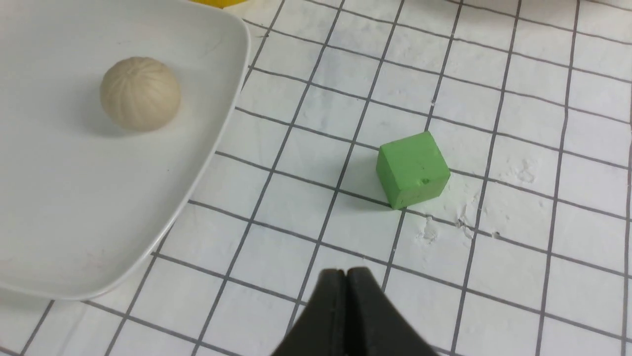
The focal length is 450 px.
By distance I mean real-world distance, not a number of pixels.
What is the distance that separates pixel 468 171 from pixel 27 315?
1.015 ft

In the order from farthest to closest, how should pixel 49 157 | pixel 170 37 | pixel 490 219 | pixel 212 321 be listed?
1. pixel 170 37
2. pixel 49 157
3. pixel 490 219
4. pixel 212 321

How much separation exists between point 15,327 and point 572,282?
0.355 m

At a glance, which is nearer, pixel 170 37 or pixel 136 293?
pixel 136 293

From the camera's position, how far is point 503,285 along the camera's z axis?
0.286m

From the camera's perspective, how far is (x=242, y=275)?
0.294 m

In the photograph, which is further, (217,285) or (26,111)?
(26,111)

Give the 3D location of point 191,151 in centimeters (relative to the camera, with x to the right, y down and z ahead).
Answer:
(-9.8, -2.6, 32.9)

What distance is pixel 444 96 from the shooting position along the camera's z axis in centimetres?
35.3

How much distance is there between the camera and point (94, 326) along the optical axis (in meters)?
0.282

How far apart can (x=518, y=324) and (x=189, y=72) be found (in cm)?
30.0

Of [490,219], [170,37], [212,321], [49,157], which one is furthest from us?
[170,37]

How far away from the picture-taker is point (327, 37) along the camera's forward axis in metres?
0.384

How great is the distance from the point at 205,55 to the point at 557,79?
0.283 m

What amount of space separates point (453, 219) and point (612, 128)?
14.5 cm

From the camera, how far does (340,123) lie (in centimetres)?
34.5

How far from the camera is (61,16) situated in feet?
1.249

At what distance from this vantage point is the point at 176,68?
14.28 inches

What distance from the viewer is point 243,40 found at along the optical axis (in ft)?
1.145

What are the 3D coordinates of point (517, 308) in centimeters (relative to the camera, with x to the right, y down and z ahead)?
(11.9, 7.6, 27.9)

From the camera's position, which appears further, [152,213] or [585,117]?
[585,117]

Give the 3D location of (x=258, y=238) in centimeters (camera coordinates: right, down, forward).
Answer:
(-4.5, 3.6, 30.5)

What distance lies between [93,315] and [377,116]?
240mm
